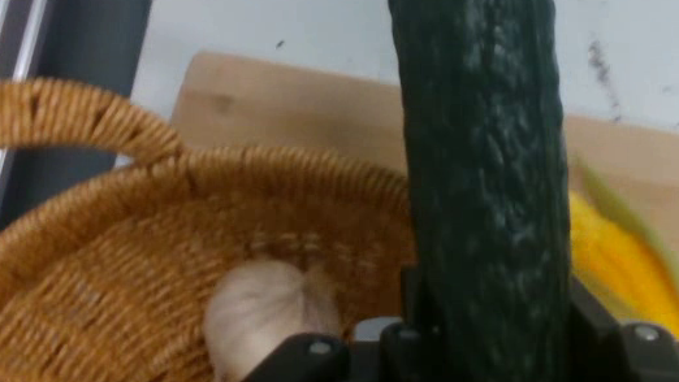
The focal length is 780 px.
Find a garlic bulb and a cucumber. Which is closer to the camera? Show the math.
Garlic bulb: at (264, 303), depth ≈ 25.9 cm
Cucumber: at (470, 1), depth ≈ 13.7 cm
Depths: 13.7 < 25.9
Answer: cucumber
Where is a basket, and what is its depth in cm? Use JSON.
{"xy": [74, 316], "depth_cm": 28.5}
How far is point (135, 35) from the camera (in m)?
0.369
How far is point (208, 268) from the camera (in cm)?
28.8
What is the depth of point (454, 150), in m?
0.140
